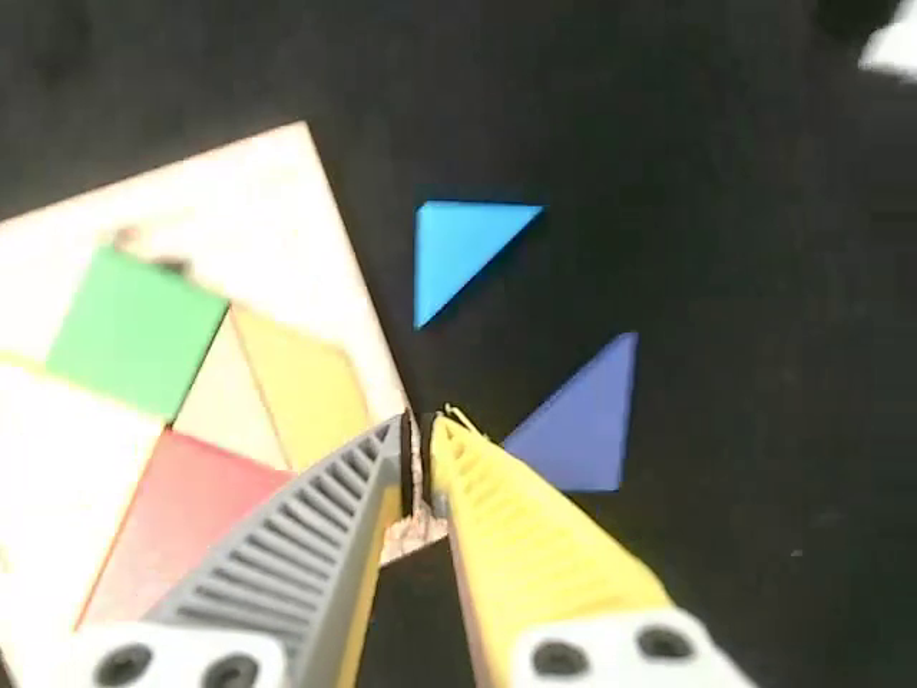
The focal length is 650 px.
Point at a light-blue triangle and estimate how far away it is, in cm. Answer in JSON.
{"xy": [459, 250], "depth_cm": 19.2}
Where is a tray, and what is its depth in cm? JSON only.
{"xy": [272, 181], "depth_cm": 17.9}
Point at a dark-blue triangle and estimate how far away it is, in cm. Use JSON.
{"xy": [582, 422], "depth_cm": 19.9}
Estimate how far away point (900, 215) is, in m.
0.219
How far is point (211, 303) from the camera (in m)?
0.178
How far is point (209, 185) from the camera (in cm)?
17.7
